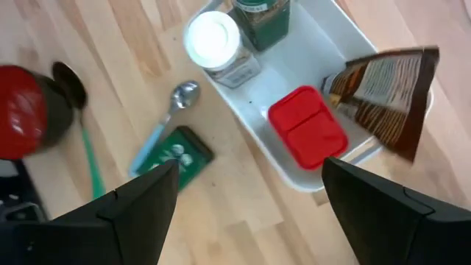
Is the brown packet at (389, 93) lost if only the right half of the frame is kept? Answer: no
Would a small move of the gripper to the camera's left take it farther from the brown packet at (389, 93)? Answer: yes
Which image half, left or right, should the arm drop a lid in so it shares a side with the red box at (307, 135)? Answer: right
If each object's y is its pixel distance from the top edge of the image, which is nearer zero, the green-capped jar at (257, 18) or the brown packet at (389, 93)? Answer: the green-capped jar
